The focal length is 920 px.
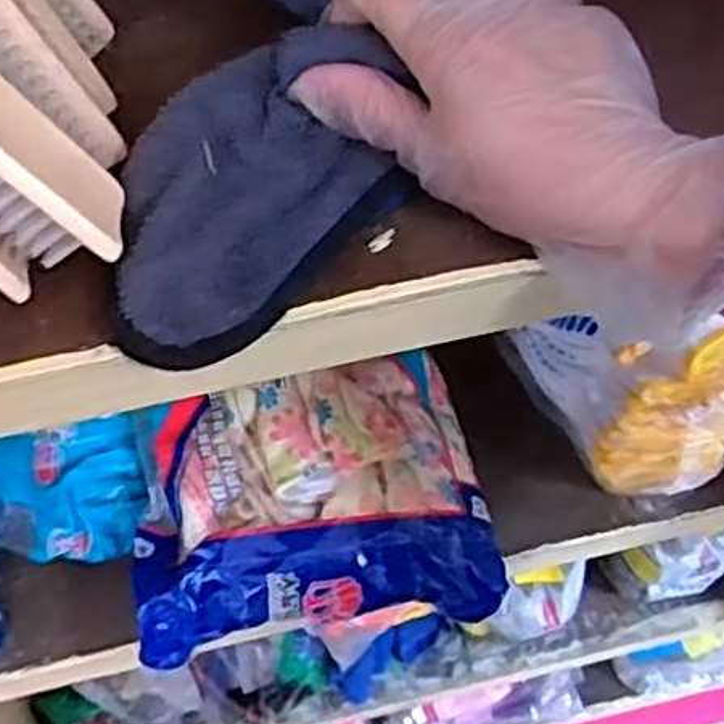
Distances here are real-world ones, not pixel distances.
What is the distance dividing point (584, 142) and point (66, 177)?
0.163 metres

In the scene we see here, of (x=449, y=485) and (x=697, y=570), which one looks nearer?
(x=449, y=485)

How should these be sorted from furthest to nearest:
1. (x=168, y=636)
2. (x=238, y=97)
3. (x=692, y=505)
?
(x=692, y=505) → (x=168, y=636) → (x=238, y=97)

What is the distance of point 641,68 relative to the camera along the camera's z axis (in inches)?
11.94

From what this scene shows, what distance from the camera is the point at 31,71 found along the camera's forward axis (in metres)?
0.290

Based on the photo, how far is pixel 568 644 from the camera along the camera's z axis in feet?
2.763

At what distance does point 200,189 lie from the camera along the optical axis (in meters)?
0.293

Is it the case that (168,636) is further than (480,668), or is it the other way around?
(480,668)

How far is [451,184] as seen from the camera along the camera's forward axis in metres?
0.299

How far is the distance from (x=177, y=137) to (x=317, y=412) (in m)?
0.260

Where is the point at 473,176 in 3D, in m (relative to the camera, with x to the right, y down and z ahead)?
(0.036, -0.060, 0.290)

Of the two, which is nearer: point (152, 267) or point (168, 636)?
point (152, 267)

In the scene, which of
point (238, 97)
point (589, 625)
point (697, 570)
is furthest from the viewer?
point (589, 625)

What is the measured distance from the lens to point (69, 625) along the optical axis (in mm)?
565

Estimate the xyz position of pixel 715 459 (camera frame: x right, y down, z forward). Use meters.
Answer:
(0.194, 0.051, 0.518)

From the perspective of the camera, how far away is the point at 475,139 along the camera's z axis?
0.920ft

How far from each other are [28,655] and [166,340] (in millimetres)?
337

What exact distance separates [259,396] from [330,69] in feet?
0.876

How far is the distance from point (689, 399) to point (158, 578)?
292 millimetres

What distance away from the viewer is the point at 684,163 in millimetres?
277

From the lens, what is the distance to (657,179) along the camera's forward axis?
27.3 cm

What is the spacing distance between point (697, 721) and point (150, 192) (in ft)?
3.854

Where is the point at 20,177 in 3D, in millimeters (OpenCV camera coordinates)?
(-99, -54, 264)
